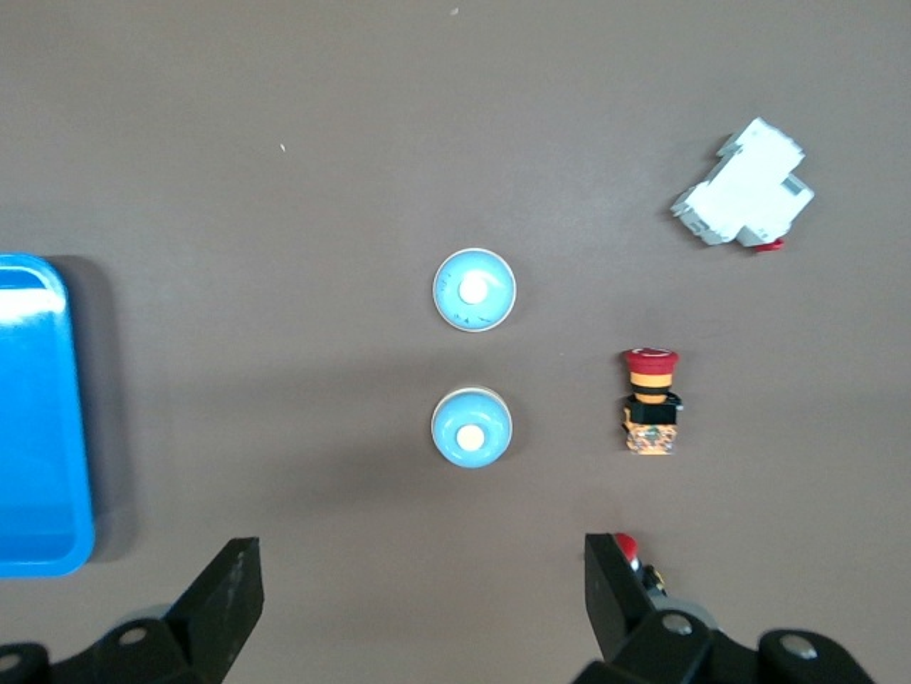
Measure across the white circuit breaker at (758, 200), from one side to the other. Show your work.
Physical size ≈ 6.7 cm
Opposite edges: (716, 163), (790, 227)
Size in the image = √((790 − 716)² + (227 − 163)²) = 98 px
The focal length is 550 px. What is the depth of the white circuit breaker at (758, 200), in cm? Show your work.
Depth = focal length × physical size / size in the image = 550 × 6.7 / 98 = 37.6 cm
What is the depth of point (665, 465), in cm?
43.8
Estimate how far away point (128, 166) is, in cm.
44.3
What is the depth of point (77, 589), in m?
0.485
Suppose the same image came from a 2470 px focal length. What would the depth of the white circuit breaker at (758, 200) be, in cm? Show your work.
Depth = focal length × physical size / size in the image = 2470 × 6.7 / 98 = 168.9 cm
